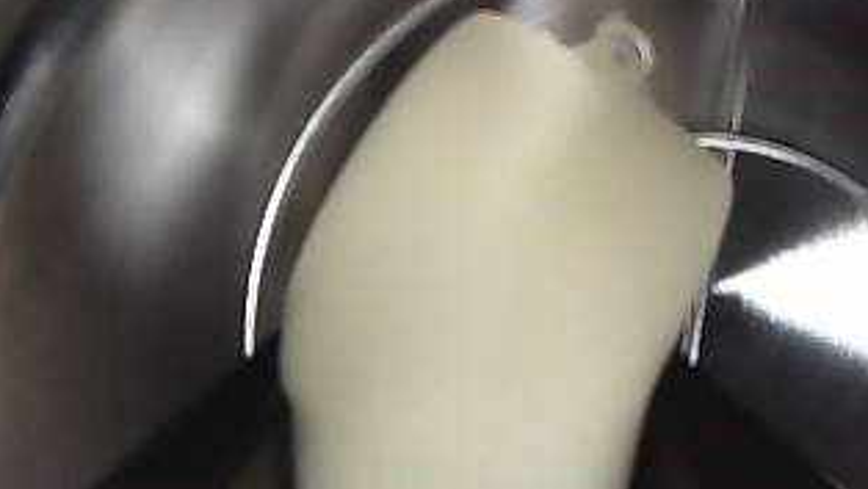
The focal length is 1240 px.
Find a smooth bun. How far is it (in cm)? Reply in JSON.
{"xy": [490, 360], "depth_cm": 10.4}
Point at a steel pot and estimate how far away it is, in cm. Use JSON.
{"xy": [106, 125], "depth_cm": 12.5}
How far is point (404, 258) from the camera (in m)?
0.106
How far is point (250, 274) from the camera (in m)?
0.151
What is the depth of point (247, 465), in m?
0.095
